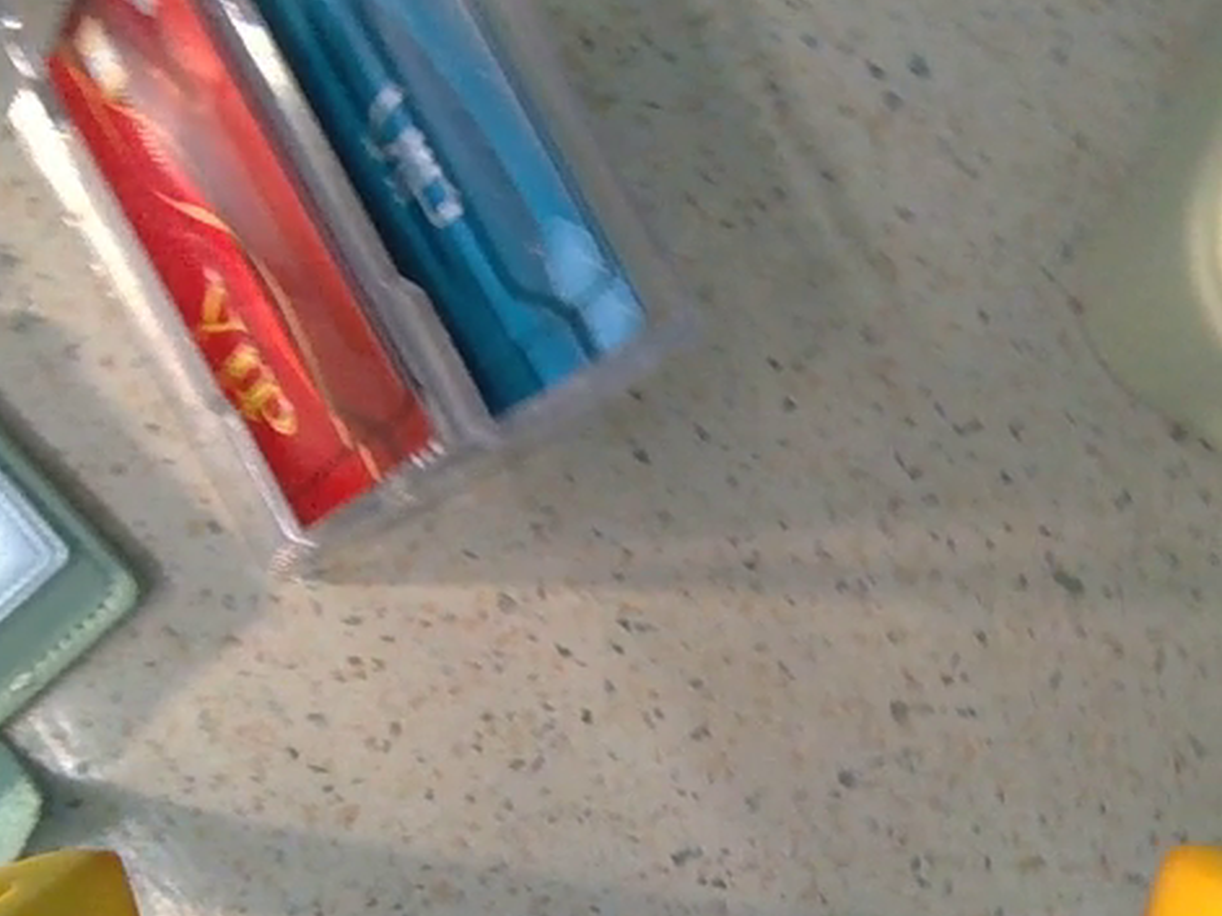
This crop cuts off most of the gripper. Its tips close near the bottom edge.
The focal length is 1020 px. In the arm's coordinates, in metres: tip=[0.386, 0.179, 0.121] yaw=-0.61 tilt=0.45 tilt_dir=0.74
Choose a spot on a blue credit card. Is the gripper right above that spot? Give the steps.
Blue credit card: at (473, 201)
Going straight down, the gripper lands at: (578, 690)
Offset right in the picture ≈ -0.016 m
Offset up in the picture ≈ 0.081 m
Picture right, in the arm's axes = (cos(yaw), sin(yaw)) = (cos(-0.61), sin(-0.61)) = (0.820, -0.573)
Picture up, in the arm's axes = (-sin(yaw), cos(yaw)) = (0.573, 0.820)
Move = offset right · picture right + offset up · picture up = -0.016 · (0.820, -0.573) + 0.081 · (0.573, 0.820) = (0.033, 0.076) m
New position = tip + move = (0.386, 0.179) + (0.033, 0.076) = (0.419, 0.255) m
Distance to move = √(0.033² + 0.076²) = 0.083 m
Lined up (within 0.02 m)? 0.083 ≥ 0.02, so no
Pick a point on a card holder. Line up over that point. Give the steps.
Card holder: at (40, 590)
Going straight down, the gripper lands at: (578, 690)
Offset right in the picture ≈ -0.099 m
Offset up in the picture ≈ 0.023 m
Picture right, in the arm's axes = (cos(yaw), sin(yaw)) = (cos(-0.61), sin(-0.61)) = (0.820, -0.573)
Picture up, in the arm's axes = (-sin(yaw), cos(yaw)) = (0.573, 0.820)
Move = offset right · picture right + offset up · picture up = -0.099 · (0.820, -0.573) + 0.023 · (0.573, 0.820) = (-0.068, 0.076) m
New position = tip + move = (0.386, 0.179) + (-0.068, 0.076) = (0.318, 0.255) m
Distance to move = √((-0.068)² + 0.076²) = 0.102 m
Lined up to begin with (within 0.02 m)? 0.102 ≥ 0.02, so no
